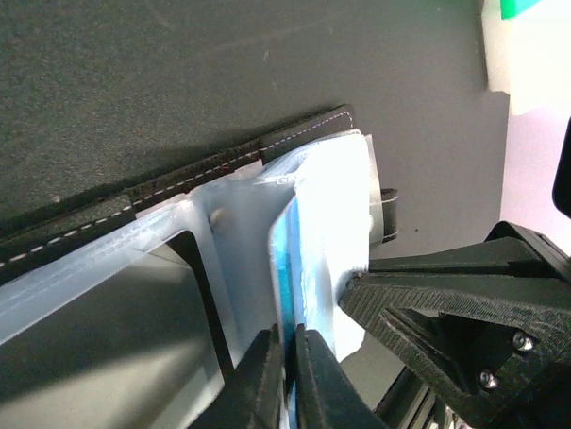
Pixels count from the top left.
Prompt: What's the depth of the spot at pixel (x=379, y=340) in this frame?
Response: 14.2 cm

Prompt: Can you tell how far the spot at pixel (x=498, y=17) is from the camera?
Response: 29.9 cm

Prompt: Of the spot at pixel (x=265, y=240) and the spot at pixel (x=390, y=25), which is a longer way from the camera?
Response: The spot at pixel (x=390, y=25)

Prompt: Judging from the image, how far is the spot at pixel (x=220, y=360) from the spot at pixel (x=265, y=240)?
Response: 4.0 cm

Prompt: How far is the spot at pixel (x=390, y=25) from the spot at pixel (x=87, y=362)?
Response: 18.3 cm

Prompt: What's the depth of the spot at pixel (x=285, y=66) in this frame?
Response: 11.8 cm

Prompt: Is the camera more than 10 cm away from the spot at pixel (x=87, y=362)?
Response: No

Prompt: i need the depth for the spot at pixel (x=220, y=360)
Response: 10.6 cm

